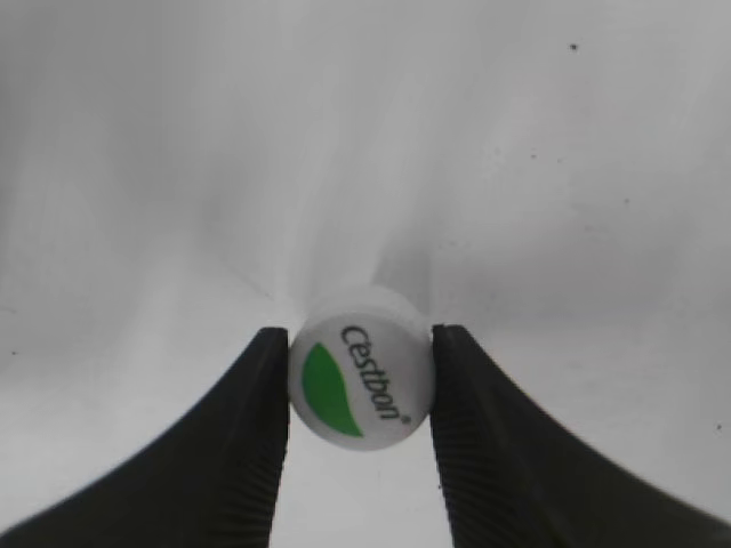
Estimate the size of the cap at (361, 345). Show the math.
Real size ≈ 3.4 cm
Edge pixels: (361, 288), (361, 451)
Size in pixels = 451 − 288 = 163 px
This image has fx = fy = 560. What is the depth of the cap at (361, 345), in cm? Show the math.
Distance from the camera = focal length × real size ÷ size in pixels = 560 × 3.4 ÷ 163 = 11.7 cm
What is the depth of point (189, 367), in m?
0.137
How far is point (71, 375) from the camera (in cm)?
14.0
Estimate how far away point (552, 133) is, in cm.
11.8
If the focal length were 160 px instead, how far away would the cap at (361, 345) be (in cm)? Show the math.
Distance from the camera = focal length × real size ÷ size in pixels = 160 × 3.4 ÷ 163 = 3.3 cm
